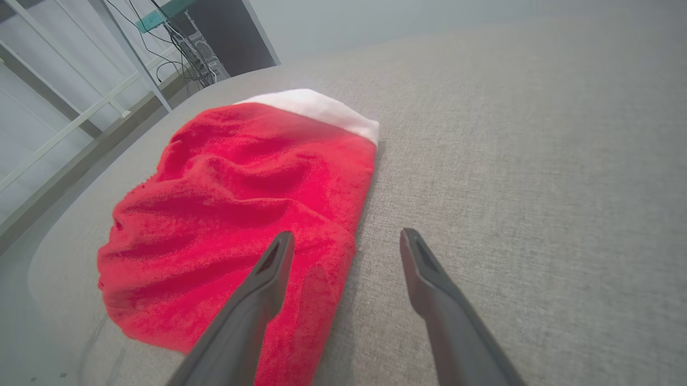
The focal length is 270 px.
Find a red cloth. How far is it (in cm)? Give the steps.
Position in the image: (263, 175)
Edge pixels: (138, 186), (350, 261)
Apparent span = sqrt((350 - 138)^2 + (261 - 186)^2) = 225 px
True span ≈ 11.9 cm
Depth = focal length * true span / apparent span = 270 * 11.9 / 225 = 14.3 cm
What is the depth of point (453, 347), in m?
0.061
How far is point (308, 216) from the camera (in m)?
0.141
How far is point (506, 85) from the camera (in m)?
0.192
